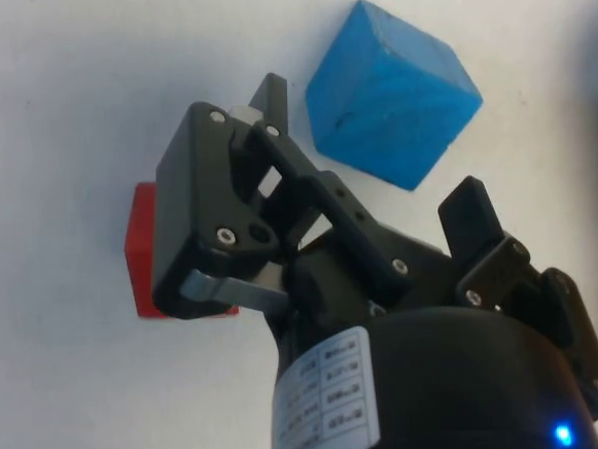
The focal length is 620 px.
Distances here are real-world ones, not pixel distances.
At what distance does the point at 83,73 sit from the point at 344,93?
119 mm

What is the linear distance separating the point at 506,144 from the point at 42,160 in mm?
230

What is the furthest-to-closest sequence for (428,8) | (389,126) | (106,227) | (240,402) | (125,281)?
(240,402) → (125,281) → (106,227) → (428,8) → (389,126)

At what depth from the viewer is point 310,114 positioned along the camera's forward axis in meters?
0.272

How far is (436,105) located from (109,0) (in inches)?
5.50

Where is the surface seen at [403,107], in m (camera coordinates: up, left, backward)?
(0.044, -0.040, -0.239)

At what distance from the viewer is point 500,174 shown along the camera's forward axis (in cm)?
33.1

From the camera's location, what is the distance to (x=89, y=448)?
0.470 m

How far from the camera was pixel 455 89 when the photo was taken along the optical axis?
237 millimetres

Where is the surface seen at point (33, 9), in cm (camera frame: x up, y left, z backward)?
(8.8, 10.9, -26.0)

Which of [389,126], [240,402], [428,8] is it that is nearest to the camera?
[389,126]

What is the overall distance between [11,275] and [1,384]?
10.5cm

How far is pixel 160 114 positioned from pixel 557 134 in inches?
7.70

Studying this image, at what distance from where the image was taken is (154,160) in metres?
0.310

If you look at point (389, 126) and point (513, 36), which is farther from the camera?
point (513, 36)

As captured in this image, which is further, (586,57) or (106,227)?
(106,227)

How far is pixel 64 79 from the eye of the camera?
0.280m

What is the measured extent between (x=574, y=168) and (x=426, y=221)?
3.15 inches

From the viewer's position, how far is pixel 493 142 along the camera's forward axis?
317 millimetres

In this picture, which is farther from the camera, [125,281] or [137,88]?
[125,281]

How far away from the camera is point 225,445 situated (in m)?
0.481

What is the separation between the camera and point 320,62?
283 mm

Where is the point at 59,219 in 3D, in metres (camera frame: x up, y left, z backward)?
(0.002, 0.126, -0.330)
